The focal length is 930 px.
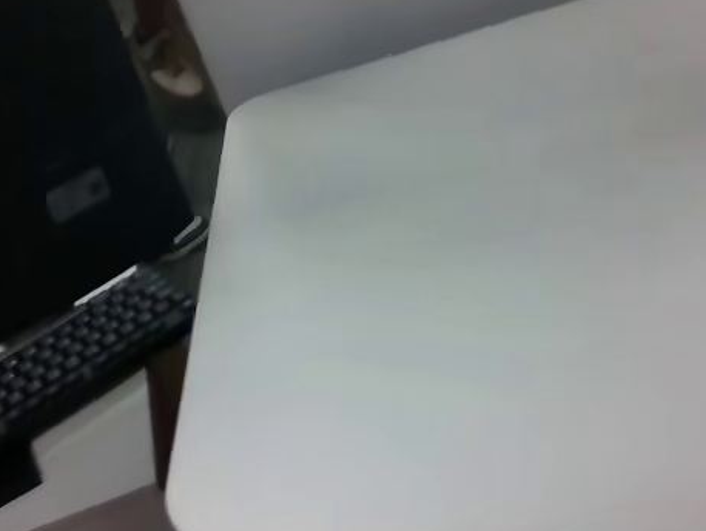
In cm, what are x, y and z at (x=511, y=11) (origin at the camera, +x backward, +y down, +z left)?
(-73.2, -19.7, -12.2)

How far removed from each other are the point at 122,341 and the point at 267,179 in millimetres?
297

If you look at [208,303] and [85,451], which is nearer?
[208,303]

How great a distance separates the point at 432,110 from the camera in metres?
0.63

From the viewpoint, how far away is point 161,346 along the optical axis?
2.786 feet

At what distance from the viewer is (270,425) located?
44.2 cm

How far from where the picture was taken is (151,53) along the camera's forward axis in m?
2.35

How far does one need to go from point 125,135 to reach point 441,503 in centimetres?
47.3

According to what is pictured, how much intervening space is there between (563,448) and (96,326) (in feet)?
1.95

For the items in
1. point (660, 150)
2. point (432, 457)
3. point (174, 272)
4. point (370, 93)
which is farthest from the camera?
point (174, 272)

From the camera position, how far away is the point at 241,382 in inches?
18.65

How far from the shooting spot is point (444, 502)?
37.7 cm

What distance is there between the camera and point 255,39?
2.459 feet

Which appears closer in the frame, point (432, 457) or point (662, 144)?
point (432, 457)

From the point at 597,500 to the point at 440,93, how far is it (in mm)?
356

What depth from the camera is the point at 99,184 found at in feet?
2.47

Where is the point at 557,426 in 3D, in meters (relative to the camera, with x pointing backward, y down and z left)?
(-0.390, 0.067, -0.085)

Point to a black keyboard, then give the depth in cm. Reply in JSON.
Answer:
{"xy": [17, 372], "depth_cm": 85.5}
